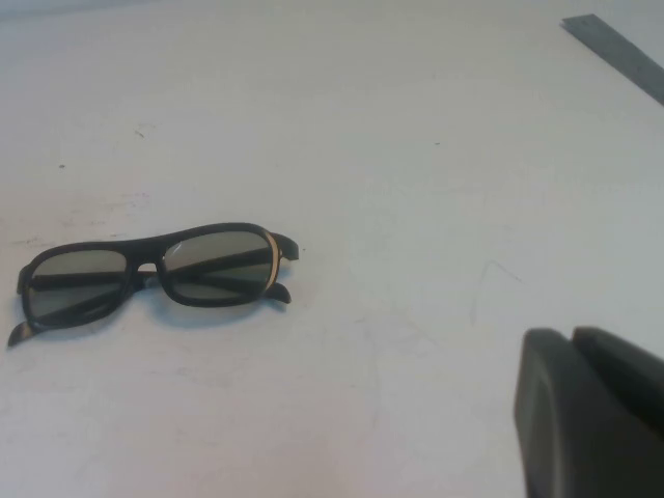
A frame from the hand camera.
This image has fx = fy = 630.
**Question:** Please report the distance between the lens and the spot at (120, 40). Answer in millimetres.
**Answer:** 613 mm

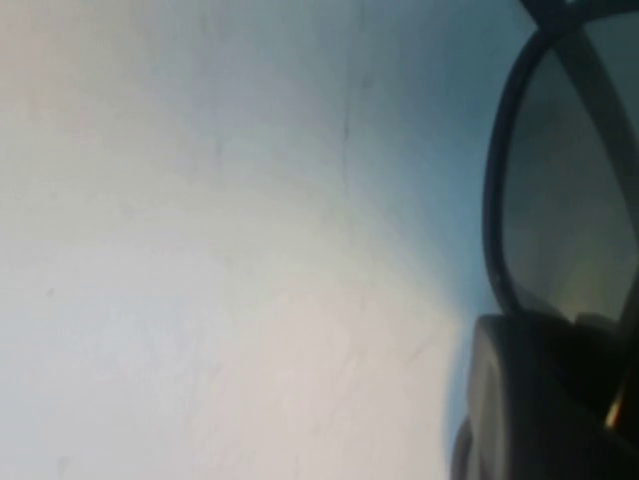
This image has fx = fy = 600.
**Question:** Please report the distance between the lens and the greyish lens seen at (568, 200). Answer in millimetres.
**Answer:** 126 mm

